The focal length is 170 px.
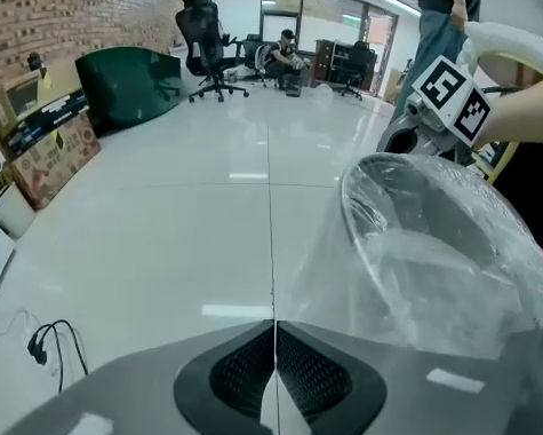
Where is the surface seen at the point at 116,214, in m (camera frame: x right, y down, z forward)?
(-0.541, -0.026, 0.487)

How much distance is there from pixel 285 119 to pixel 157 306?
1.382m

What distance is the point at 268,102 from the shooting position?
1712 mm

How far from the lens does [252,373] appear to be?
0.226 feet

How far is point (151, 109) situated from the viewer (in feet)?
4.284

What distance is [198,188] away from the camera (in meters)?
0.593

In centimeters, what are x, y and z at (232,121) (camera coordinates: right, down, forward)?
(-27.4, -68.5, 116.0)

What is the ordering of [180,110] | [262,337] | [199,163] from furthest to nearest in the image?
[180,110], [199,163], [262,337]

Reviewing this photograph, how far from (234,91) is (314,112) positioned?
4.942 ft

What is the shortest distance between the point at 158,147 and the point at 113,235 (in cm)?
64.7

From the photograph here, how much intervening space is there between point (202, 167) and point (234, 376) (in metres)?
0.746

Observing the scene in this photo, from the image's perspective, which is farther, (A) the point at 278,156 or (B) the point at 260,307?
(A) the point at 278,156

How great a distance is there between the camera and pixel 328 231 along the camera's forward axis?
0.478 meters

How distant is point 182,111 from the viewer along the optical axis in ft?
4.755

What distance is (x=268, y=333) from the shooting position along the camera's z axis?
0.282 ft

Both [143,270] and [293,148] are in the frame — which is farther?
[293,148]

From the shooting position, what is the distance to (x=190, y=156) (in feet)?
2.522
